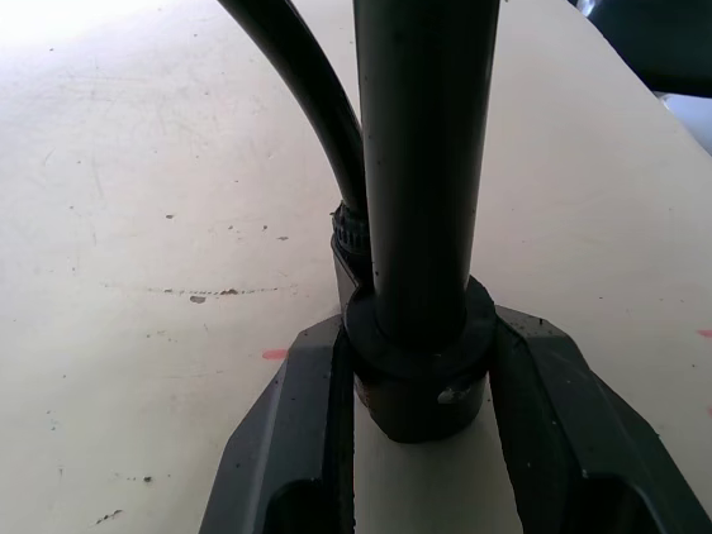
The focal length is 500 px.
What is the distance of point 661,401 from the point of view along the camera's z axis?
3.98 inches

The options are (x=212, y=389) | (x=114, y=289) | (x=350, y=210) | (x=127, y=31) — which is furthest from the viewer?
(x=127, y=31)

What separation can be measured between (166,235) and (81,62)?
14.9 centimetres

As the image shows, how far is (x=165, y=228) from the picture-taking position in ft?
0.494

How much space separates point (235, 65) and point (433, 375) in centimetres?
20.0

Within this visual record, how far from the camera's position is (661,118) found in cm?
18.1

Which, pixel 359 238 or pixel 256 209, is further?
pixel 256 209

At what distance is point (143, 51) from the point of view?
0.246m

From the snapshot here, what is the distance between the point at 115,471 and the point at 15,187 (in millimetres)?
119

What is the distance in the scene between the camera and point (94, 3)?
29.8 cm

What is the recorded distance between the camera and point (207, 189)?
0.164 metres

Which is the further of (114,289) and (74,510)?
(114,289)

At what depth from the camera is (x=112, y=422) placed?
0.106 m

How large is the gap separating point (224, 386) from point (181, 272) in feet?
0.133

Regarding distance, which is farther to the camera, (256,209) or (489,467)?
(256,209)

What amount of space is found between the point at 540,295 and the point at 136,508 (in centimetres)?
10.0

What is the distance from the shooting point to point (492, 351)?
0.271ft

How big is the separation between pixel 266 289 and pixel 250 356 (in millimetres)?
21

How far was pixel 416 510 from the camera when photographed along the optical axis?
0.286 feet

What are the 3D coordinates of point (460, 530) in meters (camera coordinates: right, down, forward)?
(0.018, 0.045, 0.083)

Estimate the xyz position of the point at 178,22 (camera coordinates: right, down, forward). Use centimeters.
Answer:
(-9.5, -13.1, 27.0)

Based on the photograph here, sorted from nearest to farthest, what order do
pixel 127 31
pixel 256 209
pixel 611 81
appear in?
pixel 256 209, pixel 611 81, pixel 127 31

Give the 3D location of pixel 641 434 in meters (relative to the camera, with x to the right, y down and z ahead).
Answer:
(0.036, 0.021, 0.061)
